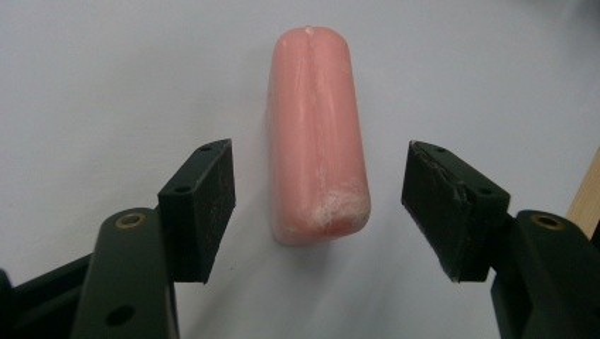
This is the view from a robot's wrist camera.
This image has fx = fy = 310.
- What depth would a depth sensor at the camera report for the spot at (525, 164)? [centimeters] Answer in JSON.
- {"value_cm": 17.5}
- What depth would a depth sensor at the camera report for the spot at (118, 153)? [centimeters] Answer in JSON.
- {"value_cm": 14.3}
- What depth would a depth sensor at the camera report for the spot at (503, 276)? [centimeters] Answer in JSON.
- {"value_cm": 7.1}
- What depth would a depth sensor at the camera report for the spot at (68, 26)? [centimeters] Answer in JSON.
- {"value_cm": 15.9}
